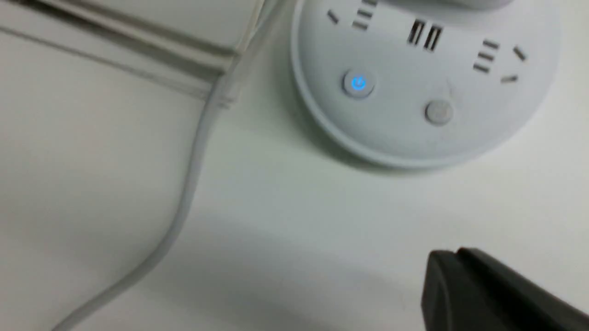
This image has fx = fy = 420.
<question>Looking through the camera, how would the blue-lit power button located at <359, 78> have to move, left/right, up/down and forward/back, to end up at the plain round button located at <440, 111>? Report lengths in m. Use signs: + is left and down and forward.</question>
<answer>-0.040, 0.017, -0.003</answer>
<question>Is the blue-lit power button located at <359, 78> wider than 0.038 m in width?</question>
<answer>Nope.</answer>
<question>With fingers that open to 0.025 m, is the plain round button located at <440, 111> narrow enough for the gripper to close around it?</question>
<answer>Yep.</answer>
